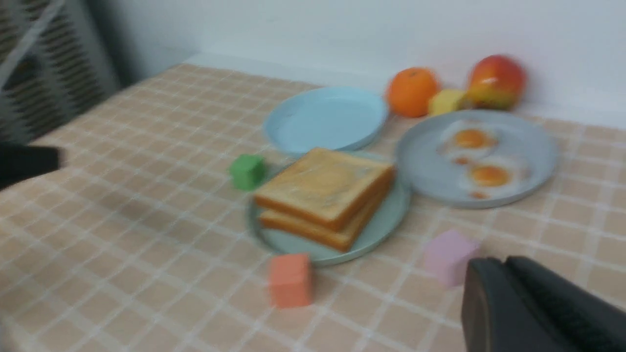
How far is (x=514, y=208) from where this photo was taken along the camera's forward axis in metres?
0.482

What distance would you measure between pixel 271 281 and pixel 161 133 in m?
0.437

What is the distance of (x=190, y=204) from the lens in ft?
1.897

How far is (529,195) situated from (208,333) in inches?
14.46

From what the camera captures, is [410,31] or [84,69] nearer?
[410,31]

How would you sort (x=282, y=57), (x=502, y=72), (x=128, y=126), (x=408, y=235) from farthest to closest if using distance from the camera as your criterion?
(x=282, y=57) → (x=128, y=126) → (x=502, y=72) → (x=408, y=235)

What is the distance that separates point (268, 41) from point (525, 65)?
46.5 centimetres

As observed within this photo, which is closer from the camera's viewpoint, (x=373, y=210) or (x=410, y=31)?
(x=373, y=210)

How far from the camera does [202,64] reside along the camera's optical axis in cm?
97.2

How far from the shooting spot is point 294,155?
61.1cm

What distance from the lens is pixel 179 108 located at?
81.2cm

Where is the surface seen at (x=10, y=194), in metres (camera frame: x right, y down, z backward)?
(-0.468, 0.016, -0.667)

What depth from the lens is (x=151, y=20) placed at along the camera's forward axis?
1026 millimetres

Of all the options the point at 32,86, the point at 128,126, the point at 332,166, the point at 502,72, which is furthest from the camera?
the point at 32,86

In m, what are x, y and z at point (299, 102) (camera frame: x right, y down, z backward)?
(-0.038, -0.134, -0.724)

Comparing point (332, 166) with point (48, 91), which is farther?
point (48, 91)

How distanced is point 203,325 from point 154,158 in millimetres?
346

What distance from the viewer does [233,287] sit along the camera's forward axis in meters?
0.454

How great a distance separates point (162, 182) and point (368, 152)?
29.3 cm

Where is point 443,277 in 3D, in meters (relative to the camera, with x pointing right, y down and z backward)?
(0.111, 0.086, -0.408)

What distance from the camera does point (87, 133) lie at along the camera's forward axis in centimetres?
79.4

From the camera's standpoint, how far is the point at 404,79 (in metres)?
0.636

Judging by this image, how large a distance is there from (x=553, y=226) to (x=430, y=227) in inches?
4.77
